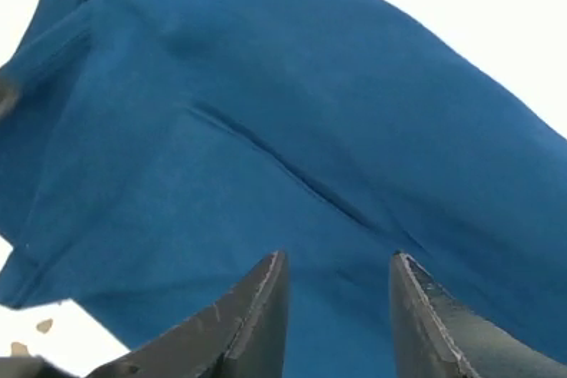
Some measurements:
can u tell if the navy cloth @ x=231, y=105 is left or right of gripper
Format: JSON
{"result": "left"}
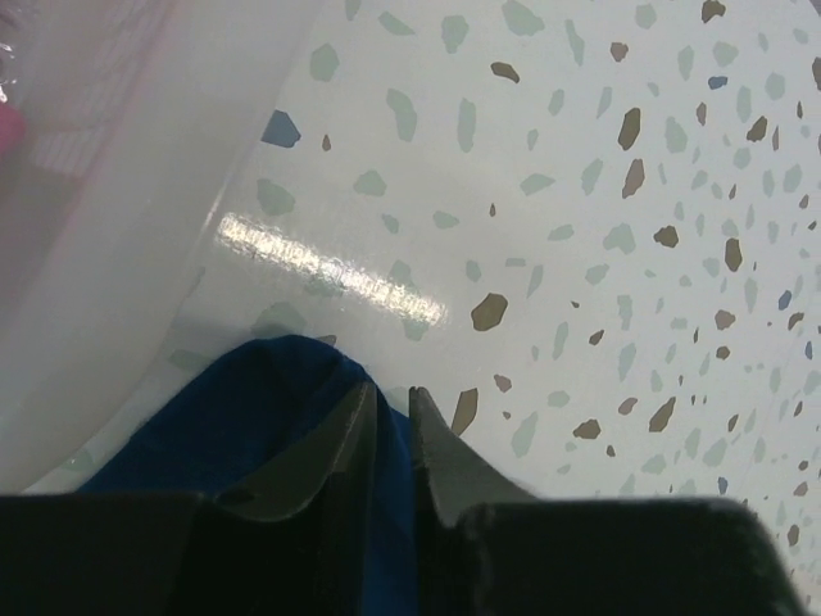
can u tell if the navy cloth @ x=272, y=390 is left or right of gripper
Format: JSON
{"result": "left"}
